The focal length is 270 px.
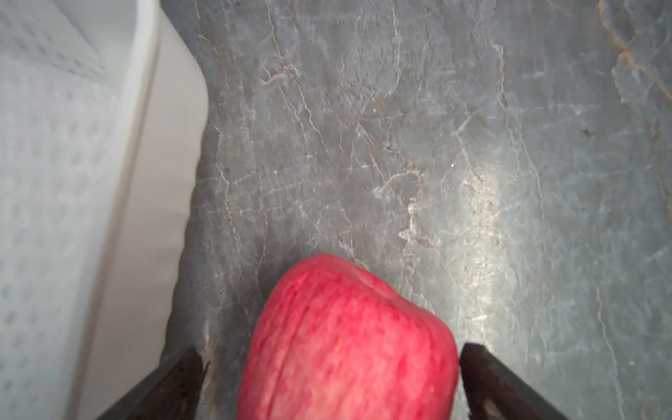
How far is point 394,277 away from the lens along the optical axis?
0.140 meters

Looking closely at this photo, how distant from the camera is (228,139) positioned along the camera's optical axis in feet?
0.488

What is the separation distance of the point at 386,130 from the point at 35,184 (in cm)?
20.1

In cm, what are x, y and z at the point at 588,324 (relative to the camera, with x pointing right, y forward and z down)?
(12.4, 13.6, 5.2)

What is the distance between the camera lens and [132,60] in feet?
0.276

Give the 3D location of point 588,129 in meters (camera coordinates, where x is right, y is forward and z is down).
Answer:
(0.132, 0.146, -0.040)

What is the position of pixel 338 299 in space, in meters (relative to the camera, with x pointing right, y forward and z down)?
(0.001, 0.076, 0.024)

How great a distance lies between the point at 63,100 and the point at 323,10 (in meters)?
0.161

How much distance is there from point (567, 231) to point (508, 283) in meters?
0.039

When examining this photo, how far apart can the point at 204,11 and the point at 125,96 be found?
108 millimetres

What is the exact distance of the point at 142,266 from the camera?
103 mm

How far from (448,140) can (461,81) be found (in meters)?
0.032

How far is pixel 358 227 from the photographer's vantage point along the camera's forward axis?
0.143 meters

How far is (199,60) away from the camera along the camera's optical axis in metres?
0.154

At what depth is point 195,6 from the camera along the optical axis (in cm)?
15.7

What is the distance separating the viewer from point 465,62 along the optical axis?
0.150 m

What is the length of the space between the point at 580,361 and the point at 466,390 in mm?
84

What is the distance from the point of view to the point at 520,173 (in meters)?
0.144
